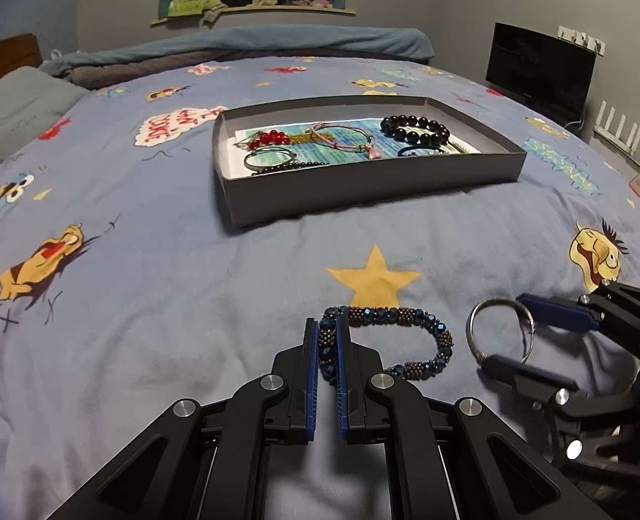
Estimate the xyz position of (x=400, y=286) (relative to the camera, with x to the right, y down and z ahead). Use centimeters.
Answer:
(4.5, 1.5, 15.4)

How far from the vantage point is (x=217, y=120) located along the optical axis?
269mm

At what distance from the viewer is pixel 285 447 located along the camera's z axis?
99 millimetres

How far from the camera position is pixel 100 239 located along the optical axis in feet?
0.561

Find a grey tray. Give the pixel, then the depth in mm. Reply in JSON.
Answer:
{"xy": [374, 178], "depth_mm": 191}

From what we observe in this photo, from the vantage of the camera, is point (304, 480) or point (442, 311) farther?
point (442, 311)

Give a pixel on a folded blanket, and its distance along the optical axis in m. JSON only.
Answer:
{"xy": [254, 44], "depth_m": 0.892}

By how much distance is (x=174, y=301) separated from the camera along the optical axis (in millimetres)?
134

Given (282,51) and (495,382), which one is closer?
(495,382)

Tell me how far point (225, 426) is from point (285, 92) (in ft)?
1.750

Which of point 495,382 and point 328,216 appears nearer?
point 495,382

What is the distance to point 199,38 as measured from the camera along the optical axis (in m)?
0.807

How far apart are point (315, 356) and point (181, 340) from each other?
0.222 ft

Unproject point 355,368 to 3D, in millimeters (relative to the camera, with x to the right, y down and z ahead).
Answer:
(11, 35, 87)

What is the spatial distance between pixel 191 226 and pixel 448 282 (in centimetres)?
17.4

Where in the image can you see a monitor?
[540, 67]

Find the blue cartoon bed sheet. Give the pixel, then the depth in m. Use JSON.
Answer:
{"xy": [143, 252], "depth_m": 0.162}

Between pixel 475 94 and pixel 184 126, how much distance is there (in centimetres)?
75.5

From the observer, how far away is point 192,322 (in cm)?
12.7

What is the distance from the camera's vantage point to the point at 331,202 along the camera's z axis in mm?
194

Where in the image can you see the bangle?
(499, 330)

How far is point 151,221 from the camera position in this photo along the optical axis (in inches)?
7.44
